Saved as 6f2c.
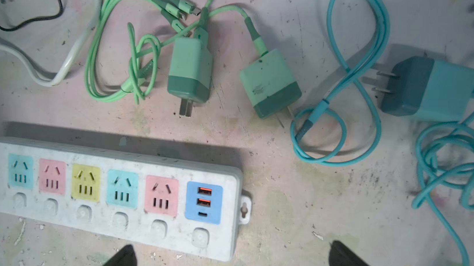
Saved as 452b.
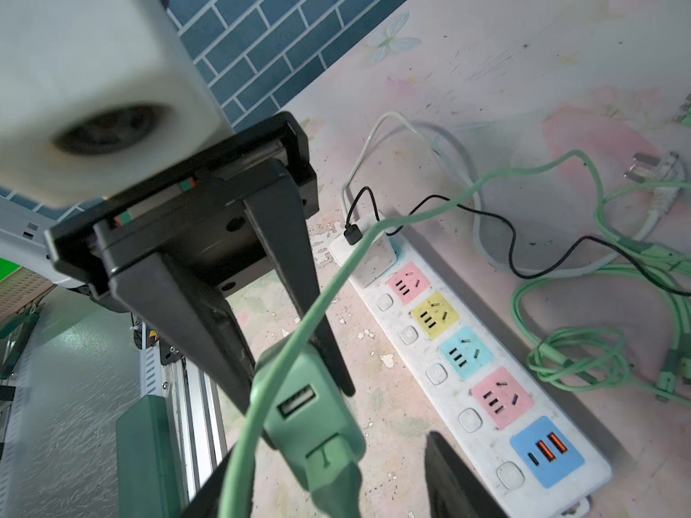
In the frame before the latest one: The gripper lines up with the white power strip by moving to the left.
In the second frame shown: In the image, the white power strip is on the right.
